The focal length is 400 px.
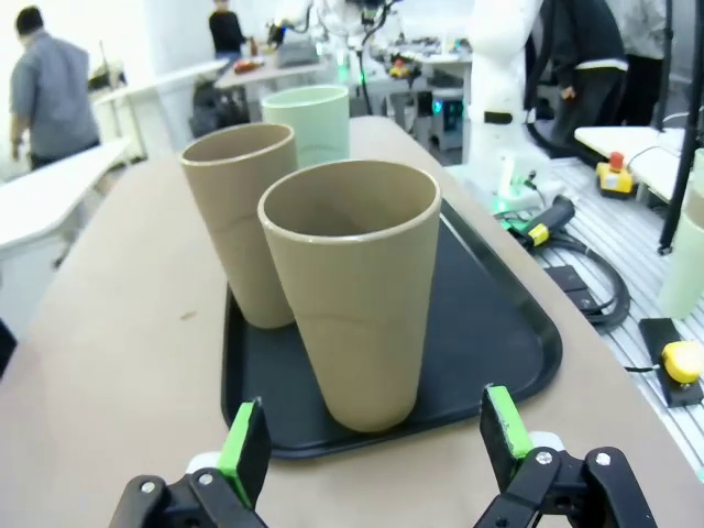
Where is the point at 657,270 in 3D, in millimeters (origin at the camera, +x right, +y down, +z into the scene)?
(536, -2, 558)

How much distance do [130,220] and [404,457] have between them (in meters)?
0.545

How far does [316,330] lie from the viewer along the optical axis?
0.643 feet

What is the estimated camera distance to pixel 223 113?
2.855 metres

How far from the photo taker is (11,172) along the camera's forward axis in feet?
12.097

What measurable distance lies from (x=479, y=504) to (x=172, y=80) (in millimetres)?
3672

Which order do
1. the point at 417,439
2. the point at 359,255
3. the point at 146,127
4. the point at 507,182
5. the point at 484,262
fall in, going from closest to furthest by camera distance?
1. the point at 359,255
2. the point at 417,439
3. the point at 484,262
4. the point at 507,182
5. the point at 146,127

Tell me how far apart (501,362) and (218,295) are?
275mm

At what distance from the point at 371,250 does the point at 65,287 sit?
1.570 feet

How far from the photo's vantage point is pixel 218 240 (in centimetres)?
28.7

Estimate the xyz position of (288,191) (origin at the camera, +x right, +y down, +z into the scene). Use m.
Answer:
(-0.033, -0.043, 0.211)

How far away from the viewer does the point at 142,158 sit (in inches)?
138.93

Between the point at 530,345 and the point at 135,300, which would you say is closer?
the point at 530,345

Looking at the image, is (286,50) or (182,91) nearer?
(286,50)

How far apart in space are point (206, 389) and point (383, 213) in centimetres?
19.8

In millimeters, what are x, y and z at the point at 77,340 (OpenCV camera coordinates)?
(-291, 74, 355)

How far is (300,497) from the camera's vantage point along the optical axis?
0.222 meters

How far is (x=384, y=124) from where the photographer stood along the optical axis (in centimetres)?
79.9

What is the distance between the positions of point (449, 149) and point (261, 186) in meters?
3.008

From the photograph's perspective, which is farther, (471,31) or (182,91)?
(182,91)

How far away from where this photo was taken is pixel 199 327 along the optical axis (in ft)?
1.174

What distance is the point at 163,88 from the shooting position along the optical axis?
10.042 feet

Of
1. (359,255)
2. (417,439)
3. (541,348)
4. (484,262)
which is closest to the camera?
(359,255)
